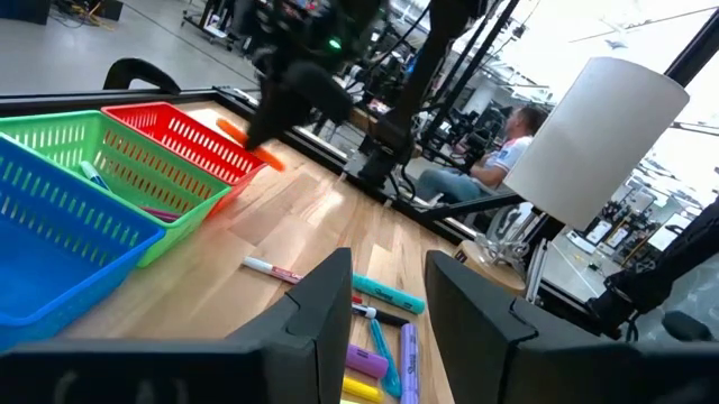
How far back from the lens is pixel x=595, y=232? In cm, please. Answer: The estimated depth of pixel x=595, y=232 from the camera is 423.9 centimetres.
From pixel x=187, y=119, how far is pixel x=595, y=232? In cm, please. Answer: The distance from pixel x=187, y=119 to pixel x=595, y=232 is 482.7 centimetres.
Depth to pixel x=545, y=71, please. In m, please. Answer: The camera sees pixel x=545, y=71 at a depth of 4.230 metres.
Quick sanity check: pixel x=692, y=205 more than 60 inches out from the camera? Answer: Yes
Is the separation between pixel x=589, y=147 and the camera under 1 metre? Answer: Yes
